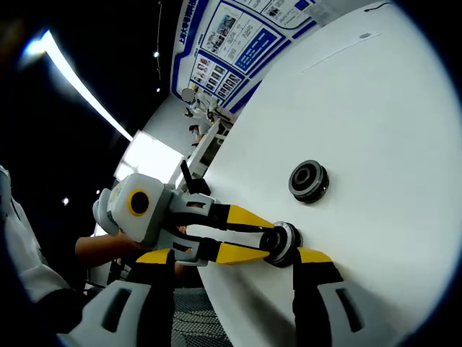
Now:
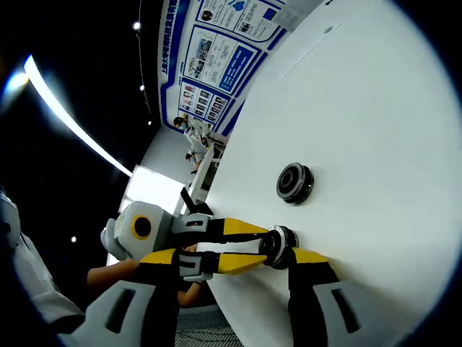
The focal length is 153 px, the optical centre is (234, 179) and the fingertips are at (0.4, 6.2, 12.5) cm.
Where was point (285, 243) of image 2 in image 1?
[291, 242]
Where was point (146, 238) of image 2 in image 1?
[142, 216]
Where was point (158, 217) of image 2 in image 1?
[157, 193]
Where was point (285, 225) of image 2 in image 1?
[292, 223]
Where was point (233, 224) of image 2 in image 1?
[238, 213]
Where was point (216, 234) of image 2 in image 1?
[219, 220]
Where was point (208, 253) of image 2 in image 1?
[208, 240]
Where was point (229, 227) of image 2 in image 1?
[233, 215]
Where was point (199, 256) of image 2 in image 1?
[197, 241]
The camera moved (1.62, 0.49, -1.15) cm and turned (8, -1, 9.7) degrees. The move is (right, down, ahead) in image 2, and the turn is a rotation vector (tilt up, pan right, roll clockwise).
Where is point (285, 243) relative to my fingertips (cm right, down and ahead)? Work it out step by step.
Match in image 1: (291, 242)
Lens distortion: too large to triangulate
Estimated depth ≈ 11.8 cm
Right of the camera ≈ 4.4 cm
Down from the camera ≈ 5.5 cm
Offset = (right, down, depth) - fingertips = (4.4, 5.5, 11.8) - (0.4, 6.2, 12.5) = (4.0, -0.7, -0.7) cm
Between the fingers? maybe
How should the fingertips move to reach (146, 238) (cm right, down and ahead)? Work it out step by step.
Match in image 1: (142, 216)
Lens distortion: too large to triangulate
Estimated depth ≈ 13.3 cm
Right of the camera ≈ -9.2 cm
Down from the camera ≈ 6.2 cm
Offset = (right, down, depth) - fingertips = (-9.2, 6.2, 13.3) - (0.4, 6.2, 12.5) = (-9.6, 0.0, 0.8) cm
Between the fingers? no
